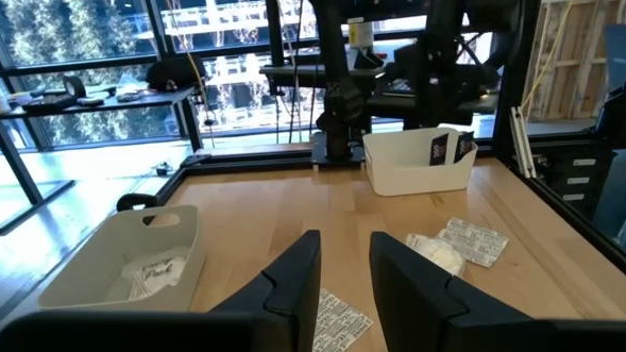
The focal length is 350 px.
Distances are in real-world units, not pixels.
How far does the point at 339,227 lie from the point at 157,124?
10.550 ft

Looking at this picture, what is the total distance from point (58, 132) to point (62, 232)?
171.6 centimetres

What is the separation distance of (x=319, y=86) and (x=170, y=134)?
2682mm

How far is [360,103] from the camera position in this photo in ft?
2.36

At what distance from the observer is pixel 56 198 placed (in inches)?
106.96

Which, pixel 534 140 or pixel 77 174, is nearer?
pixel 534 140

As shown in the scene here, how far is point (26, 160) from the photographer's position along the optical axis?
139.34 inches

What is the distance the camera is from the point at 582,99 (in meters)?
3.19

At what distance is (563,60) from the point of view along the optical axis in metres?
3.09

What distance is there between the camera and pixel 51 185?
115.13 inches

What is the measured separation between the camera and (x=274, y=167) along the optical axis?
2.632 feet

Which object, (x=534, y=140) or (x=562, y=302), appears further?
(x=534, y=140)

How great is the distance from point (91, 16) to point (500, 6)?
365.5 cm

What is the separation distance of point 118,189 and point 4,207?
786 millimetres

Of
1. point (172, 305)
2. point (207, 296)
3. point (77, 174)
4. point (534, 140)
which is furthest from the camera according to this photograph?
point (77, 174)

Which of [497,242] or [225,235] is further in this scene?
[225,235]

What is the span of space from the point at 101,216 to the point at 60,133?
5.486 ft

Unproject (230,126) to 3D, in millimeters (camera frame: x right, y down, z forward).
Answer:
(-806, -483, 3350)

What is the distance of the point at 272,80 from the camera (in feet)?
4.08

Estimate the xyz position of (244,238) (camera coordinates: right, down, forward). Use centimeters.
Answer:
(-11.3, 10.4, 56.8)

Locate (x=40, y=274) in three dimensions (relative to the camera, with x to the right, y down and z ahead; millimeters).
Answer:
(-1505, 546, 1863)

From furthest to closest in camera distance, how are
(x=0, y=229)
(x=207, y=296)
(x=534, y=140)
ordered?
(x=0, y=229)
(x=534, y=140)
(x=207, y=296)

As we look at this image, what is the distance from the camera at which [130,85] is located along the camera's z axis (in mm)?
2283
